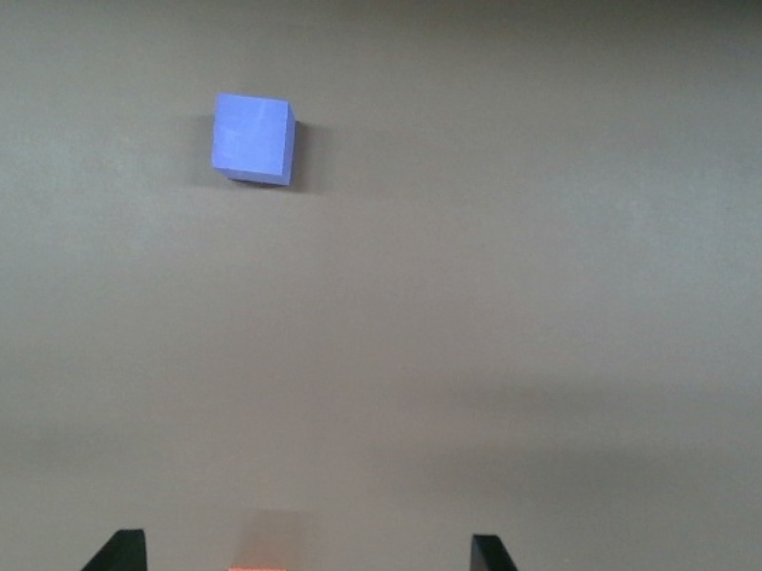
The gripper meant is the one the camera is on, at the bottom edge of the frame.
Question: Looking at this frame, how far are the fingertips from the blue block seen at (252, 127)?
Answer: ~386 mm.

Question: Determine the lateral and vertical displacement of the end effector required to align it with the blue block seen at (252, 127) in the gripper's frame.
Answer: Left 67 mm, up 205 mm.

